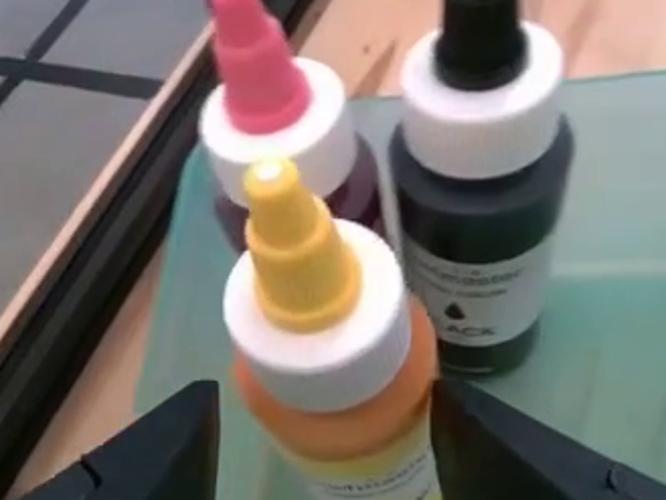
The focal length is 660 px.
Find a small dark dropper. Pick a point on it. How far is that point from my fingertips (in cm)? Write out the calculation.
Where the fingertips would meet: at (330, 412), depth ≈ 11.0 cm
Small dark dropper: at (482, 39), depth ≈ 10.0 cm
Forward = object depth − fingertip depth = 10.0 − 11.0 = -1.0 cm
Right of the fingertips ≈ 2.3 cm
Down from the fingertips ≈ -5.9 cm
Straight-line distance = √(forward² + right² + down²) = √((-1.0)² + 2.3² + (-5.9)²) = 6.4 cm
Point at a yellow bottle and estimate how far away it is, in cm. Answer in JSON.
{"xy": [326, 320], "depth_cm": 9.4}
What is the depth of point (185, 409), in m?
0.092
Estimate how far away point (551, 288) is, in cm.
18.4
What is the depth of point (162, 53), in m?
1.643
